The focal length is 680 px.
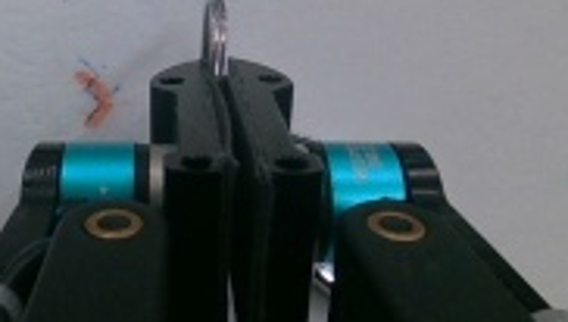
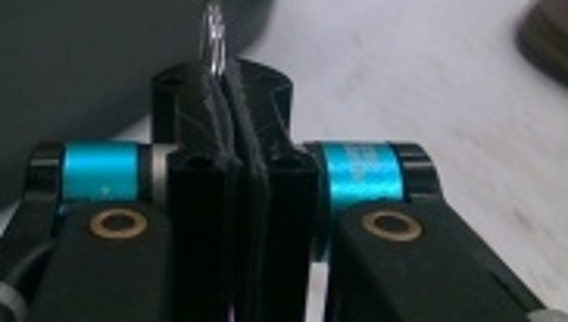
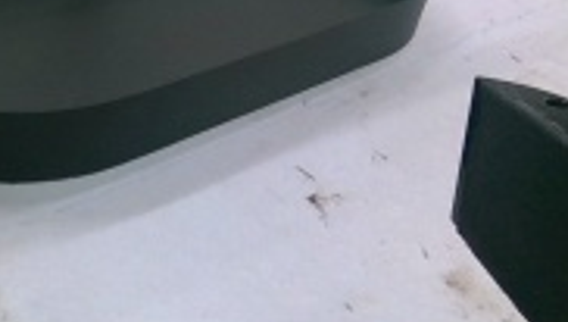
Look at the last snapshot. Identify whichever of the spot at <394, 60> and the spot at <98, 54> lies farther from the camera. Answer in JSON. {"result": "spot at <394, 60>"}
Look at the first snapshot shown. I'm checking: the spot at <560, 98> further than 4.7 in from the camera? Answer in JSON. {"result": true}
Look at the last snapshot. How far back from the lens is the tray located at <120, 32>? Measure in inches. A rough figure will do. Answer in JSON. {"result_in": 12}
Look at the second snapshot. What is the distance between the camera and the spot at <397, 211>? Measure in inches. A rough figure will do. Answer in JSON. {"result_in": 3}
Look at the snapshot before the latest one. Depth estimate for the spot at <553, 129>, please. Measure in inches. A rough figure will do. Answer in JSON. {"result_in": 15}
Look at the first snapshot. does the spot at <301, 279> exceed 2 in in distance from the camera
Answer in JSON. {"result": true}
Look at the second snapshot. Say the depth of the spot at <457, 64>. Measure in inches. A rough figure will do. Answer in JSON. {"result_in": 15}
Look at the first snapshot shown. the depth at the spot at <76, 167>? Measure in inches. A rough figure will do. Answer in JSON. {"result_in": 3}
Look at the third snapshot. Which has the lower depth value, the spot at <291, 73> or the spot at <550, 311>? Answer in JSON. {"result": "spot at <550, 311>"}
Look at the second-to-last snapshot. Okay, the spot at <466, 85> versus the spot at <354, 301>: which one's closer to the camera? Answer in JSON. {"result": "spot at <354, 301>"}
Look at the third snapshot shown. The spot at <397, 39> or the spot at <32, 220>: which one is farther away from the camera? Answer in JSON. {"result": "spot at <397, 39>"}
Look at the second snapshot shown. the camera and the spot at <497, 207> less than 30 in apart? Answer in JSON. {"result": true}
